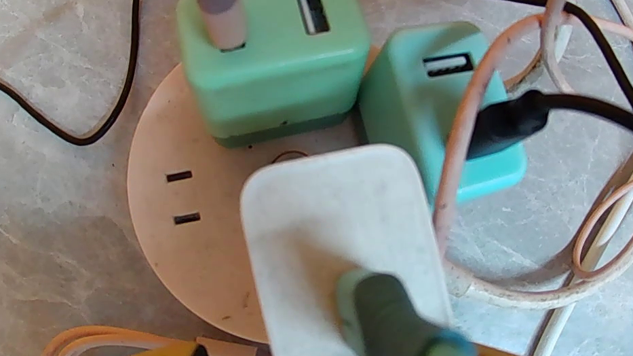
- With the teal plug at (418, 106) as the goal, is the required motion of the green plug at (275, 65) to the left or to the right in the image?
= right
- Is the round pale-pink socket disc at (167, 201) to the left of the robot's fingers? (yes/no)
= Yes.
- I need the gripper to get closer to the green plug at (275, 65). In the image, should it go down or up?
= up
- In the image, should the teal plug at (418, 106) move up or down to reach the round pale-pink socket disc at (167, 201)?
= down
